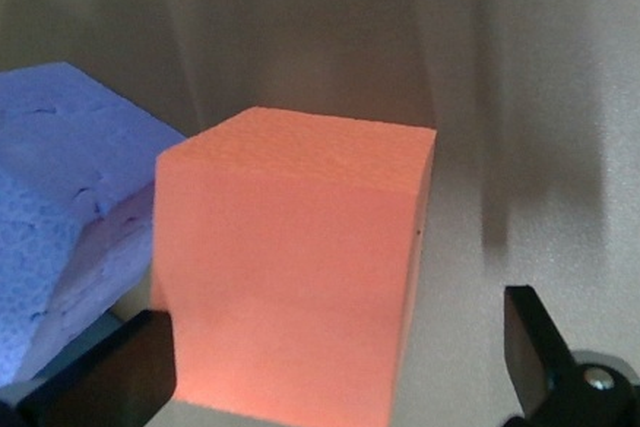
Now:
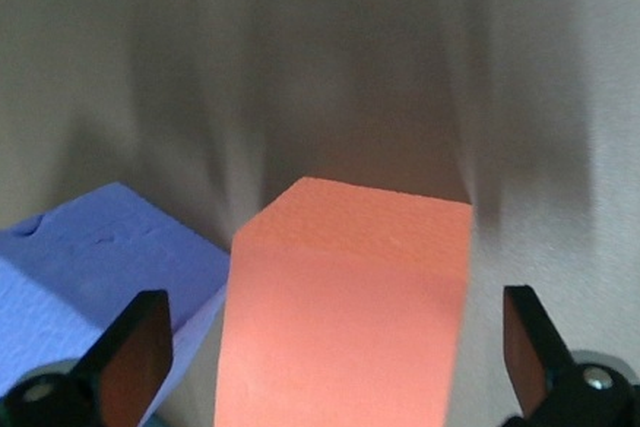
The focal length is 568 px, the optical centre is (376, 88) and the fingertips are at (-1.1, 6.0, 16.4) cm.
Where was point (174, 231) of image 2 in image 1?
[128, 112]
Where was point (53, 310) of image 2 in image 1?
out of view
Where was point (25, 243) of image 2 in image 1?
out of view
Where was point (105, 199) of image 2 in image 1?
[49, 75]
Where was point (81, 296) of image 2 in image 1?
[8, 155]
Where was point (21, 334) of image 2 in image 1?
out of view
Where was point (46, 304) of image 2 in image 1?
out of view
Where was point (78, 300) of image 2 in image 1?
[3, 159]
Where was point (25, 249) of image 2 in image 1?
out of view
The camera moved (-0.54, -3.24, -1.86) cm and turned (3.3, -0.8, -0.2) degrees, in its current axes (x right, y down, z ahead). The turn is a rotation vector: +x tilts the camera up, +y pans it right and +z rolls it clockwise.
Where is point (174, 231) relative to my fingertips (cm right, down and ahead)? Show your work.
Same point in image 1: (128, 112)
Lens distortion: small
With the camera's turn undone = (128, 112) rotated by (-3.3, 0.8, 0.2) degrees = (136, 144)
Disparity in y = 144 - 231 = -87 px
Pixels from centre = 144 - 88 = 56 px
Depth = (focal length * move down - pixels from centre * move ahead) / disparity = (568 * (-3.24) - 56 * (-1.86)) / (-87) = (-1840.32 - (-104.16)) / (-87) = -1736.16 / (-87) = 20.0 cm
Right of the camera = (x - centre x) * depth / focal length = (174 - 376) * 20.0 / 568 = -7.1 cm
Down from the camera = (y - centre y) * depth / focal length = (231 - 88) * 20.0 / 568 = 5.0 cm
Offset = (right, down, depth) - fingertips = (-7.1, 5.0, 20.0) - (-1.1, 6.0, 16.4) = (-6.0, -1.0, 3.6) cm
Would the fingertips close on that exact spot? no
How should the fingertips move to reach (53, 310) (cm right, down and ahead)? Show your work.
Same point in image 1: out of view, so can't triangulate
Depth by eye ~ 14.5 cm
Right of the camera ~ -8.4 cm
Down from the camera ~ 5.7 cm
Offset = (right, down, depth) - fingertips = (-8.4, 5.7, 14.5) - (-1.1, 6.0, 16.4) = (-7.3, -0.3, -1.9) cm
Would the fingertips close on that exact spot? no
